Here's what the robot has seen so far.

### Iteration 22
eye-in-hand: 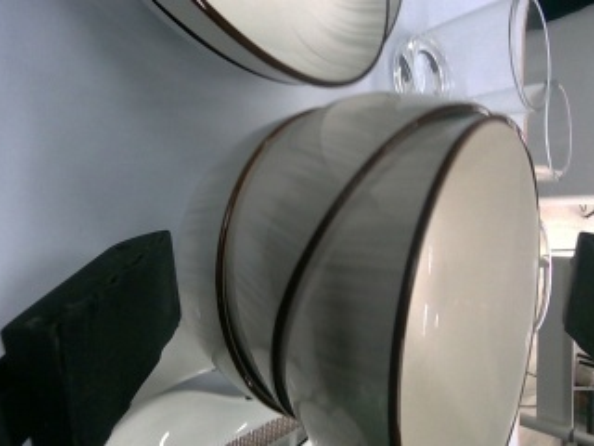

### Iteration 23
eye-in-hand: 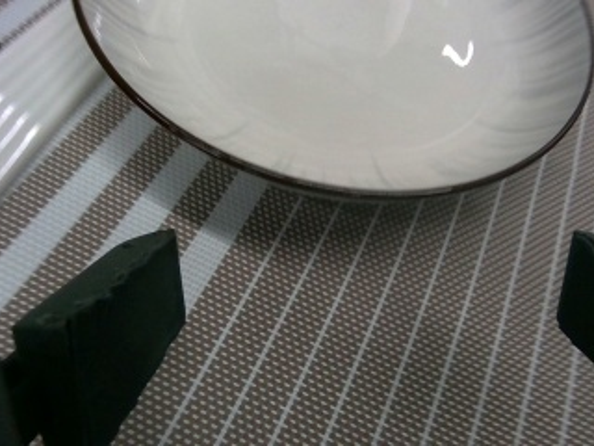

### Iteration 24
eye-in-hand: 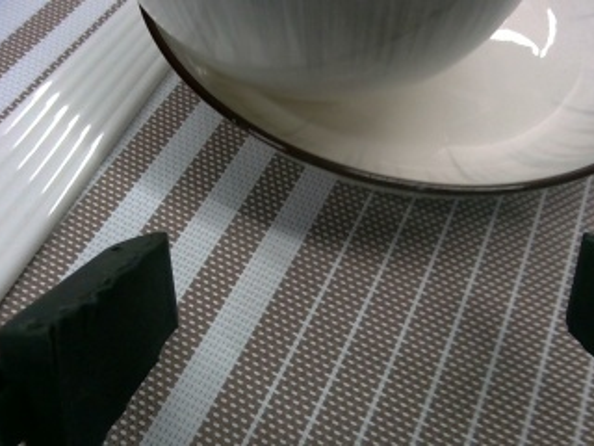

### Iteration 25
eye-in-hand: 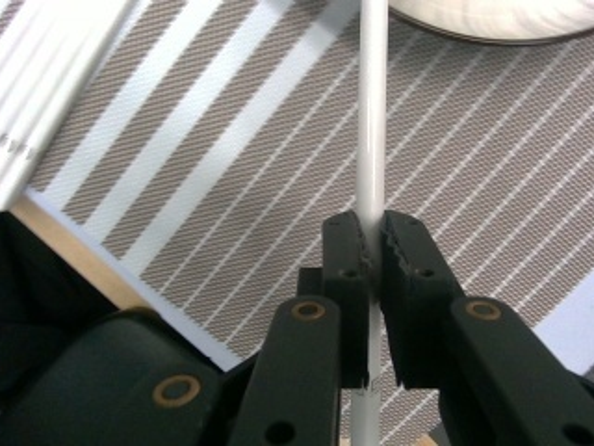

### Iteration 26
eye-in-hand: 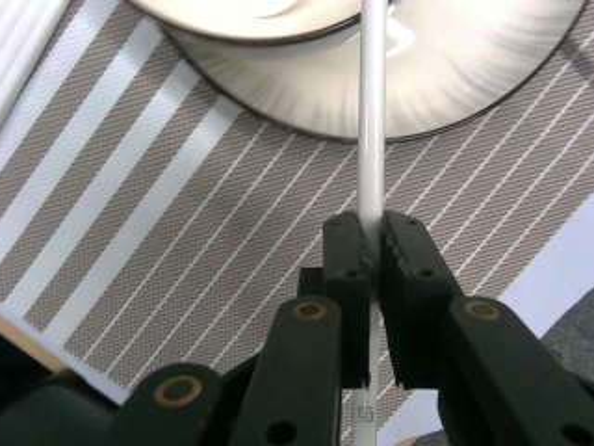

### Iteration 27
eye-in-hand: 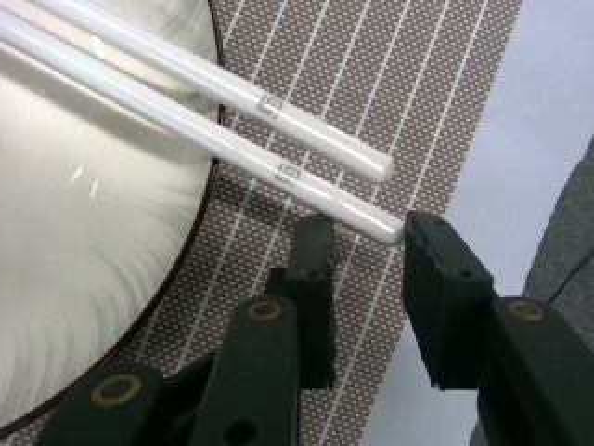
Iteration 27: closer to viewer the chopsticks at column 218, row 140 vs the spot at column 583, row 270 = the chopsticks at column 218, row 140
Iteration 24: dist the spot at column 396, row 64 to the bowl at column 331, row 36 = 1.7 cm
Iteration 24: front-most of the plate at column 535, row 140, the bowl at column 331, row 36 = the bowl
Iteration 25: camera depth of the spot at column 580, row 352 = 17.6 cm
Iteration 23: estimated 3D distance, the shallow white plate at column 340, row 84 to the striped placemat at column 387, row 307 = 8.7 cm
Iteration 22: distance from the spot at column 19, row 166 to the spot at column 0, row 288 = 3.9 cm
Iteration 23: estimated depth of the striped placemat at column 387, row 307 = 12.4 cm
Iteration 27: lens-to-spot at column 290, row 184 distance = 8.8 cm
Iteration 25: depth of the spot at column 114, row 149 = 18.5 cm
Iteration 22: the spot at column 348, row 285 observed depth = 8.4 cm
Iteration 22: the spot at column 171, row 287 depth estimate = 8.5 cm
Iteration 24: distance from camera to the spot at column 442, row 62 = 9.0 cm
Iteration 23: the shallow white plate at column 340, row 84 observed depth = 15.6 cm
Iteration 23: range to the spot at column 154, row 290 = 7.8 cm
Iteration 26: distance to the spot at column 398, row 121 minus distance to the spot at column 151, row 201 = -3.3 cm
